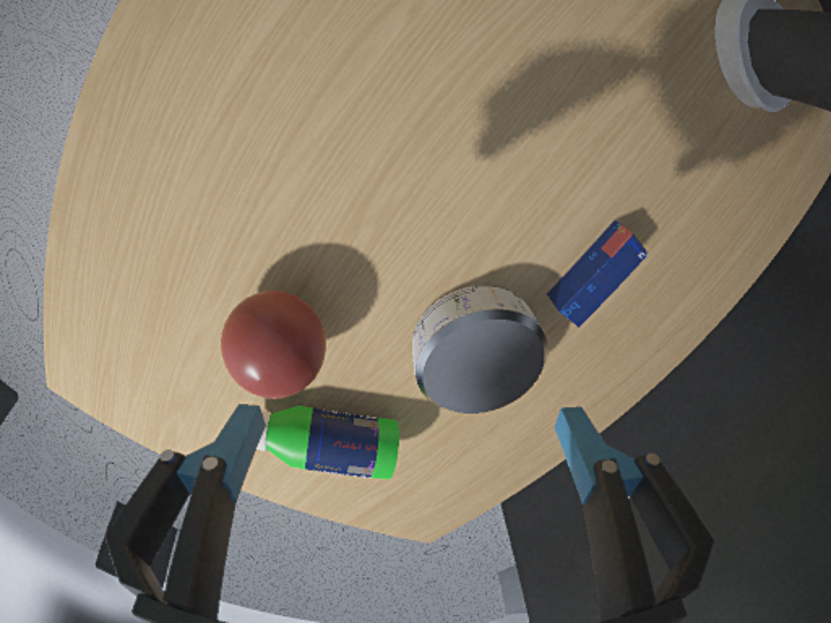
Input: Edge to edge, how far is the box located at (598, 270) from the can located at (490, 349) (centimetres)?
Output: 1.5 cm.
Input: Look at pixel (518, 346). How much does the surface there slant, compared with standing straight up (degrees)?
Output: 90°.
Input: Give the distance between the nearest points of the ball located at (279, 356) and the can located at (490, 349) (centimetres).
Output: 5.3 cm.
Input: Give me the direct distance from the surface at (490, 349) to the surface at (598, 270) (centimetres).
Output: 8.1 cm.
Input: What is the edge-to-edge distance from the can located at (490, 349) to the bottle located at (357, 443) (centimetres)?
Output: 4.2 cm.
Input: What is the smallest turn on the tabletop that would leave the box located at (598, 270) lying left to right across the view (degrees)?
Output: 53°.
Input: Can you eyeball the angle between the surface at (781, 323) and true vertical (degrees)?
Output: 0°.
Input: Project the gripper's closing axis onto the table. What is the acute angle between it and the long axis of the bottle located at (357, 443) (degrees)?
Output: 15°.
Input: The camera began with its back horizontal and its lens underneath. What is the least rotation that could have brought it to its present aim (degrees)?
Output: 33°.
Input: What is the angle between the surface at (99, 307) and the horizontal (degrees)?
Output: 0°.
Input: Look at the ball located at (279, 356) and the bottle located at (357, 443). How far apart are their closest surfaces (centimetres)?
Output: 4.0 cm.
